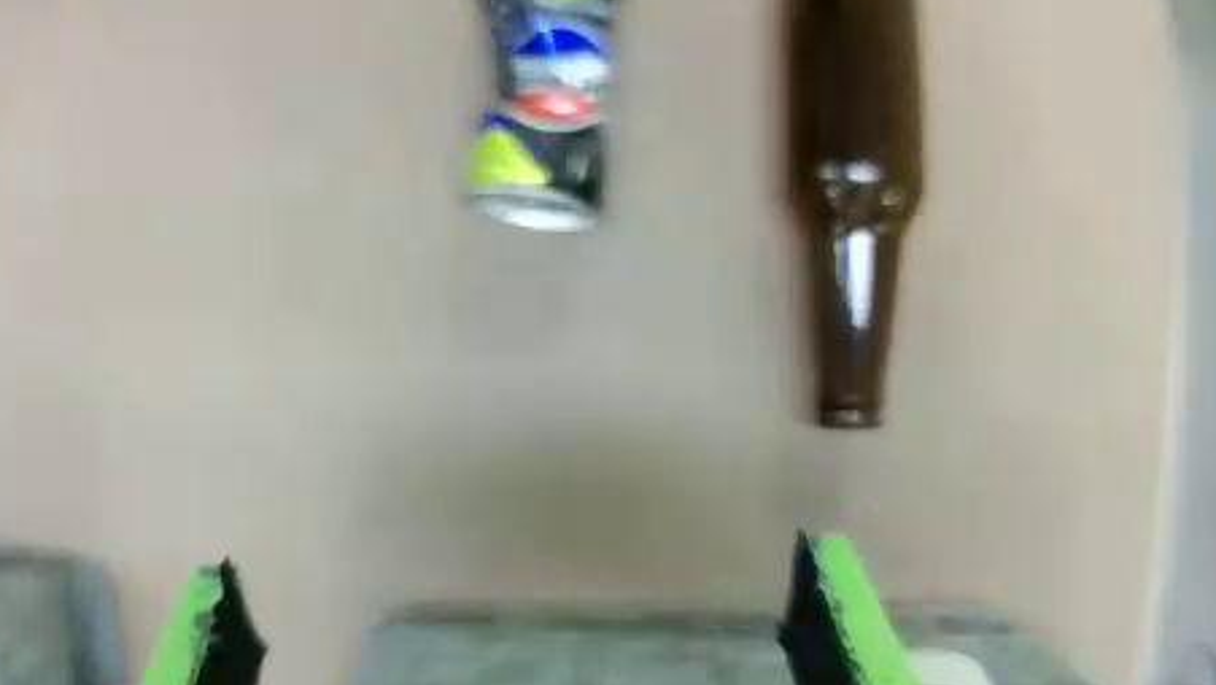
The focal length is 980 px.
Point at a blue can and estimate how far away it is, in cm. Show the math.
Location: (545, 79)
Edge pixels: (491, 65), (612, 74)
Size in the image = sqrt((612 - 491)^2 + (74 - 65)^2) = 121 px
Real size ≈ 4.3 cm
Distance = focal length * real size / size in the image = 980 * 4.3 / 121 = 34.8 cm
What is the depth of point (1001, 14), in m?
0.369
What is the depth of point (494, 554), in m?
0.371
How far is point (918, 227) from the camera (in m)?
0.368
